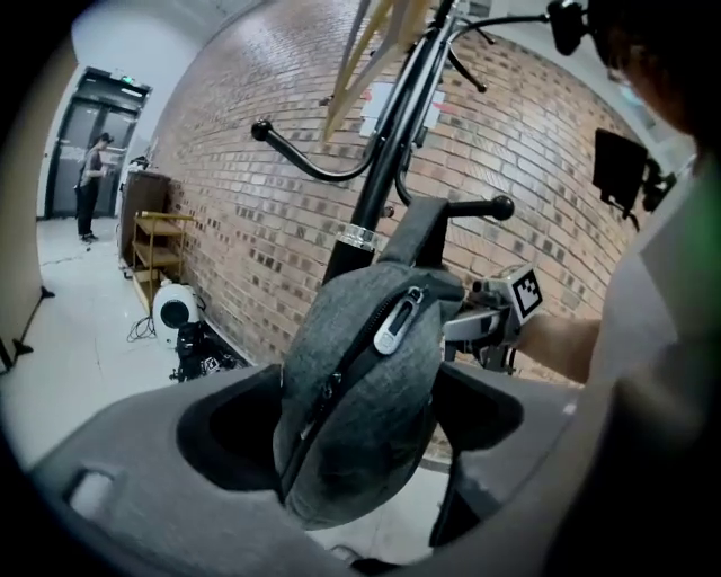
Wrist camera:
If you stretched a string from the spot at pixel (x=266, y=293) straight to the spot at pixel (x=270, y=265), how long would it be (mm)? They're about 142 mm apart.
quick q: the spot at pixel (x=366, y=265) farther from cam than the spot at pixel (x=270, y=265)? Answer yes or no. No.
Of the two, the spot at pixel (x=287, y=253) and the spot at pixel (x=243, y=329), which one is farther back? That would be the spot at pixel (x=243, y=329).
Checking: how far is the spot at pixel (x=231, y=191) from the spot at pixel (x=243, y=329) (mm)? Around 800 mm.
